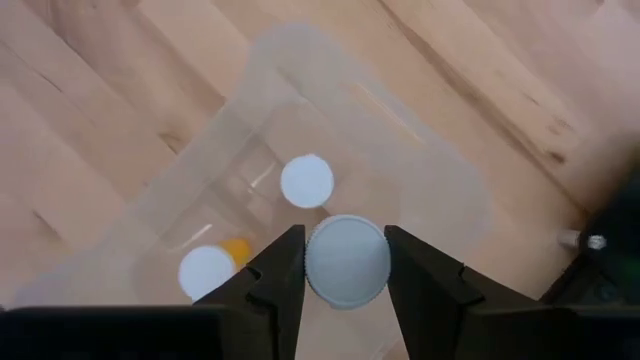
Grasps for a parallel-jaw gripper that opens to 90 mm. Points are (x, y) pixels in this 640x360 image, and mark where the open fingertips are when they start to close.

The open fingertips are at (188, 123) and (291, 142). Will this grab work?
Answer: No

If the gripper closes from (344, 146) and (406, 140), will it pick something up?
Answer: No

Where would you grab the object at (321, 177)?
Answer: [[272, 160], [339, 208]]

